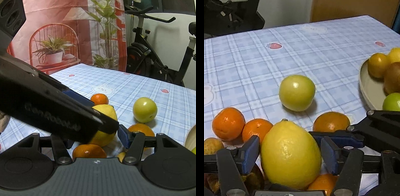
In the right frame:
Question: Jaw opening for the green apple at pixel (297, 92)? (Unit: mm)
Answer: Around 42 mm, I'd say.

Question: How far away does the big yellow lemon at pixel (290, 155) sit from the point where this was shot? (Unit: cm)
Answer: Maybe 12.6 cm.

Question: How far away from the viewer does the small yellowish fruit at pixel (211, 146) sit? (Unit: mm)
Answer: 153 mm from the camera.

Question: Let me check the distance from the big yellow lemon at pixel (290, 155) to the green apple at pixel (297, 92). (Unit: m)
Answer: Around 0.090 m, point to point.

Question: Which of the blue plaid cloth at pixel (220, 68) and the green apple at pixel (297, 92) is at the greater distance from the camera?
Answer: The blue plaid cloth is the more distant one.

